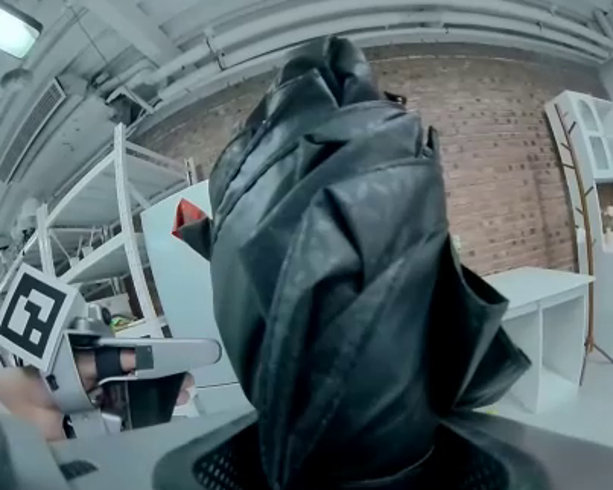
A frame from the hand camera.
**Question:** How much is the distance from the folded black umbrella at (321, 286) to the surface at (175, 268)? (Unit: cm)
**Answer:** about 103.4 cm

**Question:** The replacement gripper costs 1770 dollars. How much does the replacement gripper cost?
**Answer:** The replacement gripper costs 1770 dollars.

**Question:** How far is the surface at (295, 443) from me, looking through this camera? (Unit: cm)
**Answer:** about 5.7 cm

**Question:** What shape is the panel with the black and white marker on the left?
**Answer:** The marker panel is square.

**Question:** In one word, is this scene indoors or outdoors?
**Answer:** Indoors

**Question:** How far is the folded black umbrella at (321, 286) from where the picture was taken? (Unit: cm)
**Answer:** about 6.1 cm

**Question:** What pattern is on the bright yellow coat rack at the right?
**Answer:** The rack is brown, not yellow.

